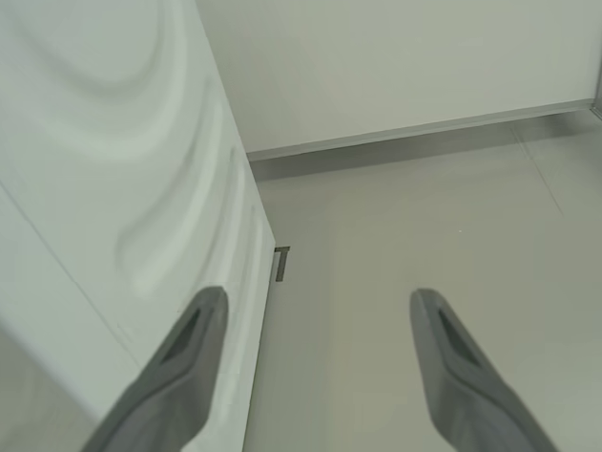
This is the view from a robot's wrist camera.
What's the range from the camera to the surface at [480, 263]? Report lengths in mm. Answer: roughly 639 millimeters
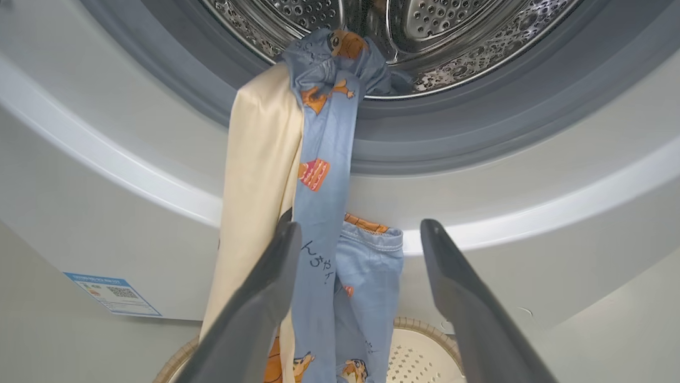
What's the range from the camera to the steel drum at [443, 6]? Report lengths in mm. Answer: roughly 384 millimeters
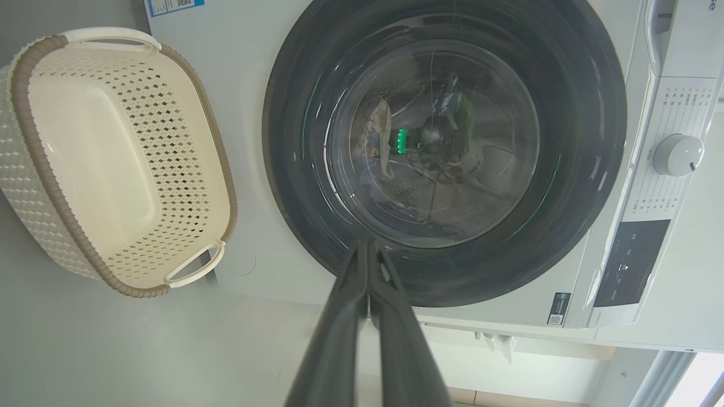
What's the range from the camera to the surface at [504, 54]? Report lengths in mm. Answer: roughly 304 millimeters
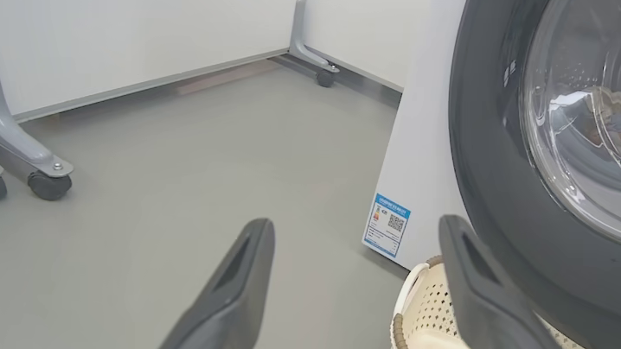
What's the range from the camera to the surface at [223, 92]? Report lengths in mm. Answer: roughly 1040 millimeters
